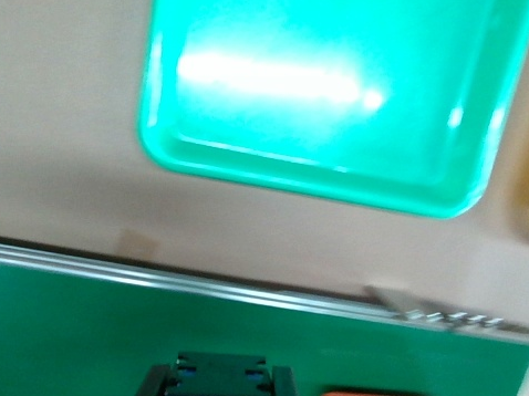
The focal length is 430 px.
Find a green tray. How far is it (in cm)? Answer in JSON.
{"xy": [353, 85], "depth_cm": 31.3}
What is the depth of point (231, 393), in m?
0.13
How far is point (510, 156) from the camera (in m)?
0.34
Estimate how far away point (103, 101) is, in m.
0.30
